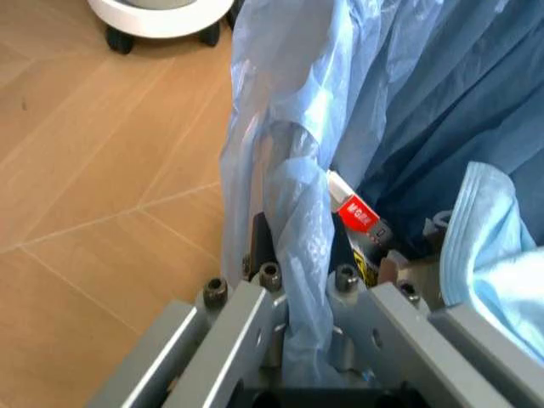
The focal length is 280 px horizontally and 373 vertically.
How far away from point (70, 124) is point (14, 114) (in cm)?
12.5

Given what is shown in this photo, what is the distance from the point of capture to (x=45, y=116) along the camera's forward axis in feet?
2.012

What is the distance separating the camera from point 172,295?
0.481 metres

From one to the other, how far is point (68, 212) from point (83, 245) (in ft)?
0.225

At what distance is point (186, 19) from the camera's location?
657 millimetres

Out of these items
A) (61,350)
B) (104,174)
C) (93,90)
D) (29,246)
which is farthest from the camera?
(93,90)

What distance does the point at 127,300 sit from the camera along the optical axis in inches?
18.54

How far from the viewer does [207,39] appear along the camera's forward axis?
750mm

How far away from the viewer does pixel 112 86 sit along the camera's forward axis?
66.6 cm

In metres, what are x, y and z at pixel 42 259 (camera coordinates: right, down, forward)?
(-0.405, 0.073, 0.485)

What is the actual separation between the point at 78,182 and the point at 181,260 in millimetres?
254

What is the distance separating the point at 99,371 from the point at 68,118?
1.422 feet

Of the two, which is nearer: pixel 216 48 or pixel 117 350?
pixel 117 350

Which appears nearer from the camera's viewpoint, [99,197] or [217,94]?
[99,197]

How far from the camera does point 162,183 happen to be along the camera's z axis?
57.0 centimetres

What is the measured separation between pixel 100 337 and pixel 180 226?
0.621ft

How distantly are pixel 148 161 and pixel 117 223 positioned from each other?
121 mm

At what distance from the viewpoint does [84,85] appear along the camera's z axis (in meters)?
0.660

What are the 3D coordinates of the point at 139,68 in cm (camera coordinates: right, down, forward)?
(-33.3, -26.2, 70.0)

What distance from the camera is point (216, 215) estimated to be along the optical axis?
0.551 m

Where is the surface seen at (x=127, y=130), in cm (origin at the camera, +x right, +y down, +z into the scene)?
(-32.1, -12.5, 61.6)

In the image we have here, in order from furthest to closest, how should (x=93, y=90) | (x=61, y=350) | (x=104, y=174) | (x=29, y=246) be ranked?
1. (x=93, y=90)
2. (x=104, y=174)
3. (x=29, y=246)
4. (x=61, y=350)

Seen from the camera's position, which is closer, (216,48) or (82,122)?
(82,122)
